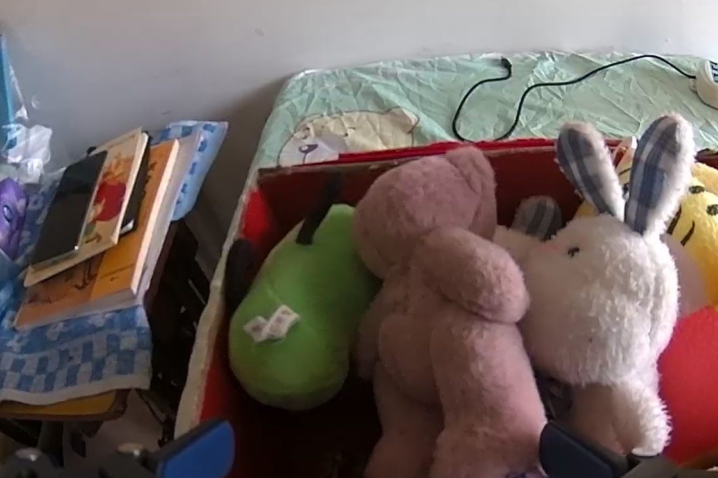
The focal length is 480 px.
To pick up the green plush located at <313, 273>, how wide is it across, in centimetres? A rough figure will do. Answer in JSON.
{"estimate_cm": 5}
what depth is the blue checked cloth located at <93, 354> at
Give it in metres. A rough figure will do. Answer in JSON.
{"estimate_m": 0.38}
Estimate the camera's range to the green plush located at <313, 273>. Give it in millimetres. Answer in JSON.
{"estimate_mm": 215}
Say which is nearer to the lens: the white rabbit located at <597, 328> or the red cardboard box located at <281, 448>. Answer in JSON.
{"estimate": "white rabbit"}
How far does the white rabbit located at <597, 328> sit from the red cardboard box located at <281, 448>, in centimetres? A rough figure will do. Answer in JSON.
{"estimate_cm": 17}
